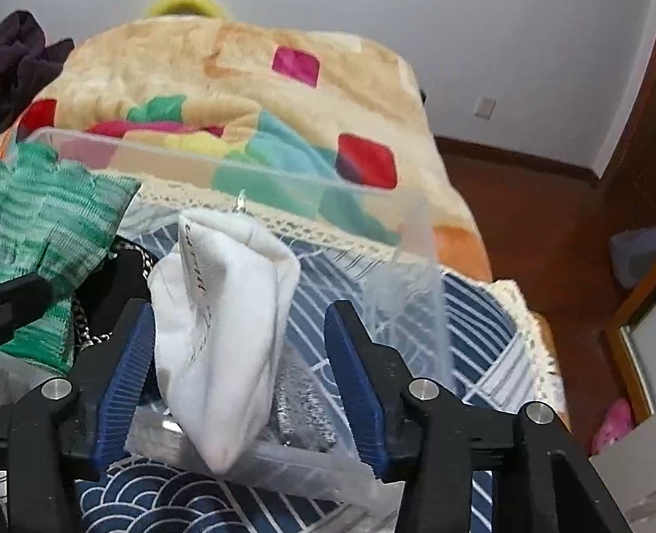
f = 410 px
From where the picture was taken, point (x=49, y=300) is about 12 cm away.
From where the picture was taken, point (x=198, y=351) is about 13 cm away.
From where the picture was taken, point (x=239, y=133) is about 45 cm away.
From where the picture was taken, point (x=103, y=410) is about 7 cm away.
